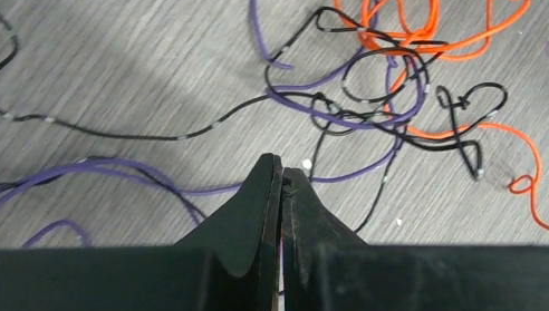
(1) Need the farther of pixel column 378, row 75 and pixel column 521, row 76 from the camera.
A. pixel column 378, row 75
B. pixel column 521, row 76
Solution: B
(2) Looking at this photo, what's the depth of pixel column 49, row 169?
A. 0.321m
B. 0.173m
C. 0.094m
D. 0.051m
Solution: B
(3) Tell me the distance between the camera and pixel column 210, row 224.
A. 0.359m
B. 0.228m
C. 0.145m
D. 0.092m
Solution: D
(4) Give me the range from the camera to pixel column 231, row 246.
A. 0.081m
B. 0.024m
C. 0.045m
Solution: A
(5) Pixel column 210, row 224 from pixel column 525, row 106, distance?
A. 0.411m
B. 0.223m
Solution: B
(6) For this image, is pixel column 525, row 106 less than 0.5m away from the camera?
A. No
B. Yes
Solution: B
